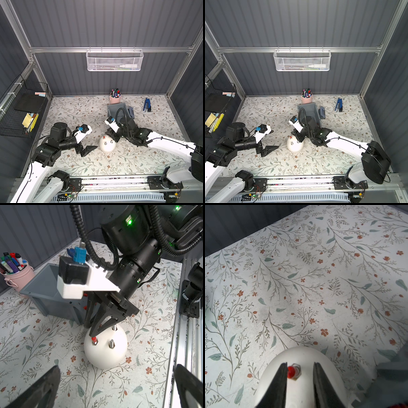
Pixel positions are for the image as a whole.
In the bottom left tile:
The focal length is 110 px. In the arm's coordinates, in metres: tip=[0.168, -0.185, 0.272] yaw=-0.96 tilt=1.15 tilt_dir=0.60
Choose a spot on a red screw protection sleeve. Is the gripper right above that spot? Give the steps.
Red screw protection sleeve: at (93, 339)
Where the gripper would land: (115, 394)
Error right in the picture: about -0.046 m
Error up in the picture: about 0.084 m
Picture right, in the arm's axes = (cos(yaw), sin(yaw)) = (cos(-0.96), sin(-0.96)) = (0.574, -0.819)
Picture up, in the arm's axes = (-sin(yaw), cos(yaw)) = (0.819, 0.574)
Move = error right * picture right + error up * picture up = -0.046 * (0.574, -0.819) + 0.084 * (0.819, 0.574) = (0.042, 0.086) m
Target = tip + move = (0.168, -0.185) + (0.042, 0.086) = (0.210, -0.099) m
Distance to move = sqrt(0.042^2 + 0.086^2) = 0.096 m
Lined up (within 0.02 m)? 0.096 >= 0.02, so no
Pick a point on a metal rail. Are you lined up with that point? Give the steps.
Metal rail: at (188, 328)
Where the gripper would land: (115, 394)
Error right in the picture: about 0.272 m
Error up in the picture: about 0.185 m
Picture right, in the arm's axes = (cos(yaw), sin(yaw)) = (cos(-0.96), sin(-0.96)) = (0.574, -0.819)
Picture up, in the arm's axes = (-sin(yaw), cos(yaw)) = (0.819, 0.574)
Move = error right * picture right + error up * picture up = 0.272 * (0.574, -0.819) + 0.185 * (0.819, 0.574) = (0.308, -0.117) m
Target = tip + move = (0.168, -0.185) + (0.308, -0.117) = (0.476, -0.302) m
Distance to move = sqrt(0.308^2 + (-0.117)^2) = 0.329 m
Lined up (within 0.02 m)? 0.329 >= 0.02, so no
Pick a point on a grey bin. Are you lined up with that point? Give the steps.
Grey bin: at (41, 289)
Where the gripper would land: (115, 394)
Error right in the picture: about -0.269 m
Error up in the picture: about 0.289 m
Picture right, in the arm's axes = (cos(yaw), sin(yaw)) = (cos(-0.96), sin(-0.96)) = (0.574, -0.819)
Picture up, in the arm's axes = (-sin(yaw), cos(yaw)) = (0.819, 0.574)
Move = error right * picture right + error up * picture up = -0.269 * (0.574, -0.819) + 0.289 * (0.819, 0.574) = (0.082, 0.386) m
Target = tip + move = (0.168, -0.185) + (0.082, 0.386) = (0.250, 0.201) m
Distance to move = sqrt(0.082^2 + 0.386^2) = 0.395 m
Lined up (within 0.02 m)? 0.395 >= 0.02, so no
